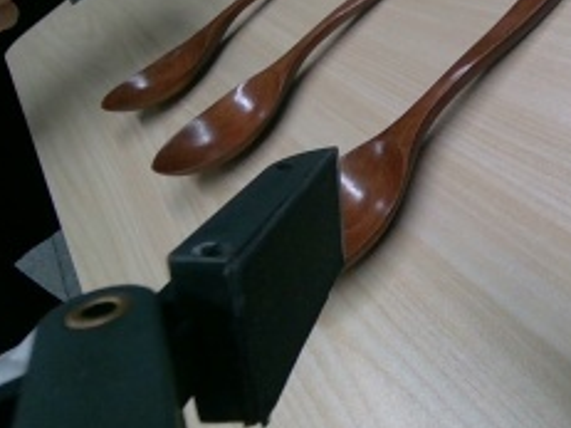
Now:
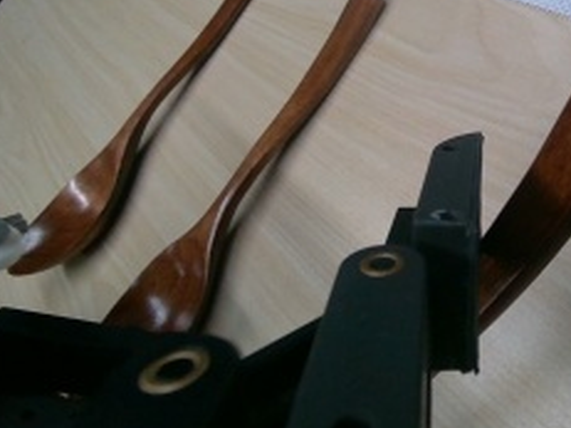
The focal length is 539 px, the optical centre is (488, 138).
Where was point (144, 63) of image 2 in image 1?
out of view
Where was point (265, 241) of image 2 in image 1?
[330, 77]
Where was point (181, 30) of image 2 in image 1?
out of view
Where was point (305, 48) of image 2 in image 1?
out of view
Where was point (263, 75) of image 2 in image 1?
out of view
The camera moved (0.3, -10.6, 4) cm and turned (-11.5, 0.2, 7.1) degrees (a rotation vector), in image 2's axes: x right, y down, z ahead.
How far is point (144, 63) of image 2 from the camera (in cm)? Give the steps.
Match in image 1: out of view, so can't triangulate
Depth ≈ 29.5 cm
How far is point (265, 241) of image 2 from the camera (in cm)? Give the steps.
Match in image 1: (330, 77)
Lens distortion: small
With the camera's turn undone = (330, 77) rotated by (11.5, -0.2, -7.1) degrees = (308, -15)
Disparity in y = -15 - 241 = -256 px
Pixels from centre = -15 - 138 = -153 px
Depth = (focal length × move down - pixels from centre × move ahead) / disparity = (539 × (-10.6) - (-153) × 4) / (-256) = (-5713.4 - (-612)) / (-256) = -5101.4 / (-256) = 19.9 cm
